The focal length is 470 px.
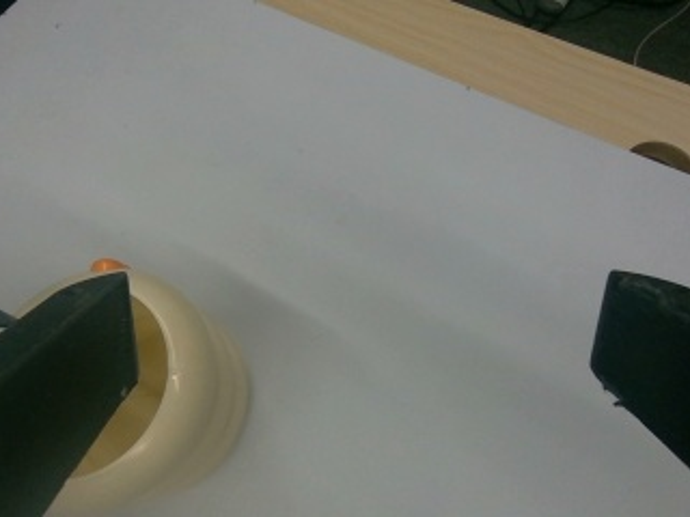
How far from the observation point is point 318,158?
1.089 feet

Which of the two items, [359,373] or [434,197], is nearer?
[359,373]

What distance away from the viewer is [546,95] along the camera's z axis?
367 mm

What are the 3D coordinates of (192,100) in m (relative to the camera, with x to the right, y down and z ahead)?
(-0.118, -0.123, 0.356)

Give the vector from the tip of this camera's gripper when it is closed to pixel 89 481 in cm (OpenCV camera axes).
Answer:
(-10.1, 7.8, 6.1)

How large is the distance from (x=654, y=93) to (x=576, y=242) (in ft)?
0.52

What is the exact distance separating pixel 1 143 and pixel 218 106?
0.567 ft

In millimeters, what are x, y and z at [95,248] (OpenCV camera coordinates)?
(-171, -7, 311)

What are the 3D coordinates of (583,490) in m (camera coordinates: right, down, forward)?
(0.124, 0.121, 0.250)

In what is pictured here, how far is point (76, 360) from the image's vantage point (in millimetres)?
71

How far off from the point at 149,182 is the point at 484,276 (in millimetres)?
239

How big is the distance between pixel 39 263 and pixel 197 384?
195mm

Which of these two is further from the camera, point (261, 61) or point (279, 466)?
point (261, 61)

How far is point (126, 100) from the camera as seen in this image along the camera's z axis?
1.175 ft

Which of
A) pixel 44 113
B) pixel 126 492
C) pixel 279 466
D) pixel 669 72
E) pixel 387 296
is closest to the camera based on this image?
pixel 126 492

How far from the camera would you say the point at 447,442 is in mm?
261

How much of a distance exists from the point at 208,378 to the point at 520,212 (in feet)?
0.73

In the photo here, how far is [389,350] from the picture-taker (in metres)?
0.28

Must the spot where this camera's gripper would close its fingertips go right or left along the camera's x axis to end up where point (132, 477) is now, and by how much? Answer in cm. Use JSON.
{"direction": "left", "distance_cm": 8.5}

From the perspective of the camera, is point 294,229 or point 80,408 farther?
point 294,229

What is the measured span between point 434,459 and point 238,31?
351mm

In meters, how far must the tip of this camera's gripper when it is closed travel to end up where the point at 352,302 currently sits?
0.18

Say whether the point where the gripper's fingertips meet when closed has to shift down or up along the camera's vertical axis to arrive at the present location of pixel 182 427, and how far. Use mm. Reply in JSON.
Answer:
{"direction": "down", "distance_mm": 60}

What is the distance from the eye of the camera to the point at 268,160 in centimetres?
33.3

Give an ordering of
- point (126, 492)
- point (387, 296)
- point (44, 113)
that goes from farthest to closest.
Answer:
point (44, 113), point (387, 296), point (126, 492)

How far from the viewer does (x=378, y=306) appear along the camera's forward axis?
0.29 metres

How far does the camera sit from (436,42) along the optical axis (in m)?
0.39
